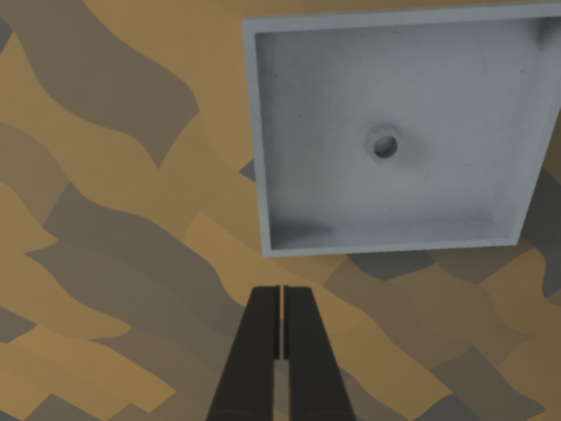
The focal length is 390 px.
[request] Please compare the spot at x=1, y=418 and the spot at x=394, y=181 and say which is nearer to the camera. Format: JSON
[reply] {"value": "spot at x=394, y=181"}
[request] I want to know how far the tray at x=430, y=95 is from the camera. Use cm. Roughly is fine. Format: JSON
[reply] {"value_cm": 14}
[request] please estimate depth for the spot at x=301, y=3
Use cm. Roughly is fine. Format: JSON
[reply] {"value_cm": 13}
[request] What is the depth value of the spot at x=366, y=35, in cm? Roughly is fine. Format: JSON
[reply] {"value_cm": 13}
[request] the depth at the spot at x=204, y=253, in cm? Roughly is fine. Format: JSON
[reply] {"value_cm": 18}
